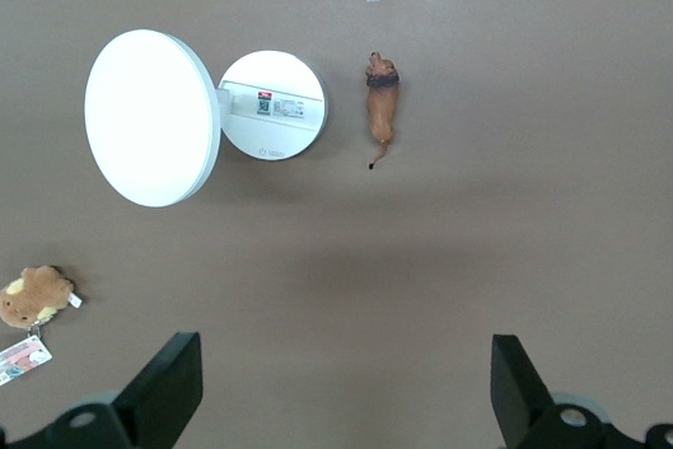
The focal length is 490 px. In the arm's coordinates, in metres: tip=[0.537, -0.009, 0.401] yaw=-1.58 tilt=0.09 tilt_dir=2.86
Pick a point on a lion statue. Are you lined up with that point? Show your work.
Lion statue: pixel (381, 108)
Where the gripper would land: (379, 150)
Error right in the image ≈ 0.005 m
Error up in the image ≈ 0.051 m
Image right, in the arm's axes = (cos(yaw), sin(yaw)) = (cos(-1.58), sin(-1.58)) = (-0.009, -1.000)
Image up, in the arm's axes = (-sin(yaw), cos(yaw)) = (1.000, -0.009)
Move = error right * image right + error up * image up = 0.005 * (-0.009, -1.000) + 0.051 * (1.000, -0.009) = (0.051, -0.005) m
New position = tip + move = (0.537, -0.009) + (0.051, -0.005) = (0.588, -0.014) m
Length of the move = sqrt(0.051^2 + (-0.005)^2) = 0.051 m
Lined up (within 0.02 m)? 0.051 >= 0.02, so no
